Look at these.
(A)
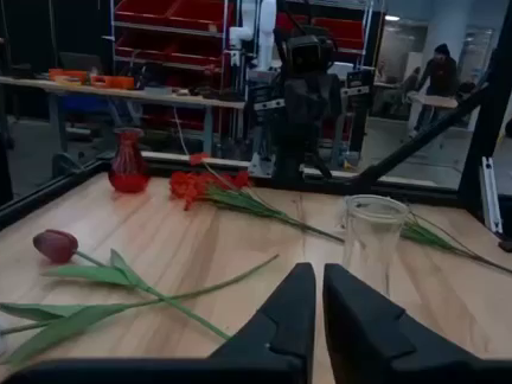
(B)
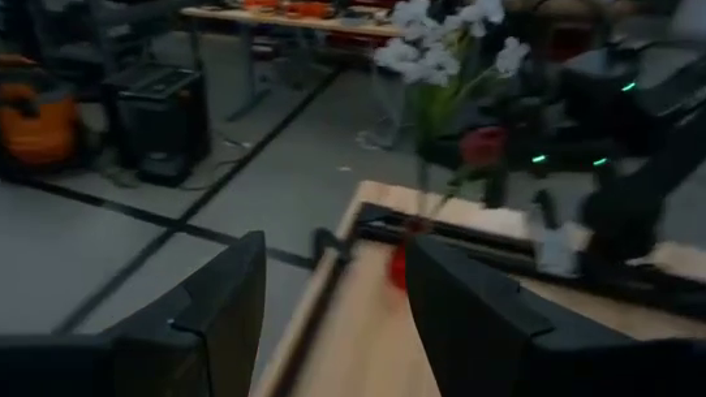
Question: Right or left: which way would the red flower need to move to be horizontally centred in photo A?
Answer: right

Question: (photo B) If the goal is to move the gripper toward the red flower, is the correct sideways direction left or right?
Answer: right

